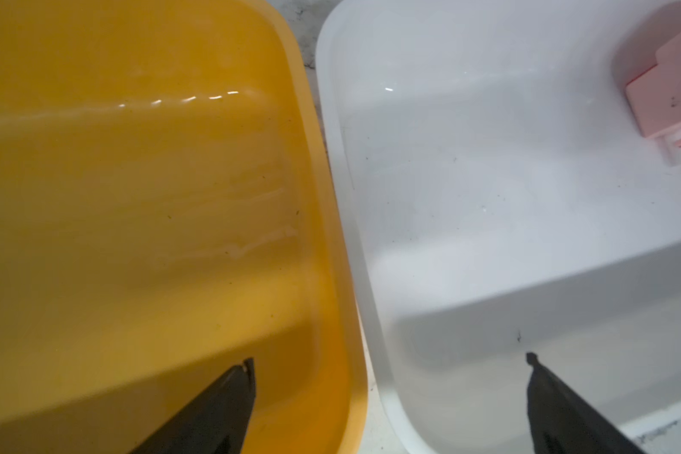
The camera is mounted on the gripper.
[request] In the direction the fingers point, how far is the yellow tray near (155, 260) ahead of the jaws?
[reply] ~8.3 centimetres.
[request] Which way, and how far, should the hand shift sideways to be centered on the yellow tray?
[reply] Left 14.0 centimetres.
